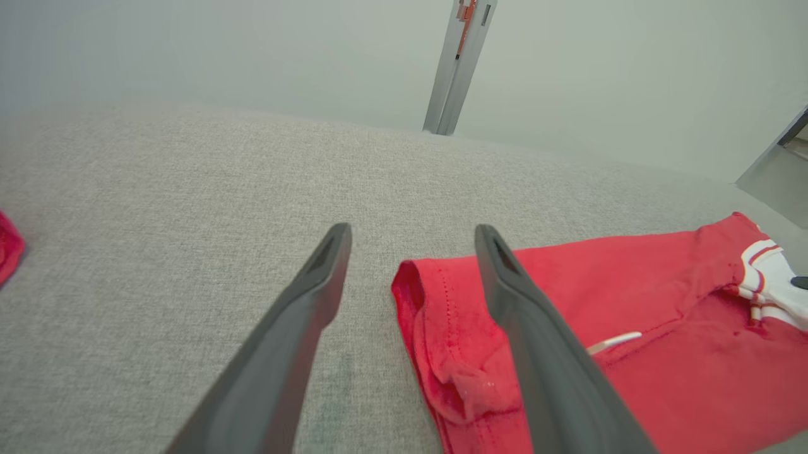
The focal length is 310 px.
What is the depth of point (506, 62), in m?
0.627
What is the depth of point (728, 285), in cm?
23.9
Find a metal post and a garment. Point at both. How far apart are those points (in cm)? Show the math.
Metal post: at (457, 70), depth ~ 62.9 cm
Garment: at (630, 297), depth ~ 21.3 cm
Offset in the image plane ~ 36.1 cm
Depth offset = 62.9 - 21.3 = 41.6 cm
Distance = sqrt(offset in the image plane**2 + depth offset**2) = sqrt(36.1**2 + 41.6**2) = 55.1 cm
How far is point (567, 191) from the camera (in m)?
0.326
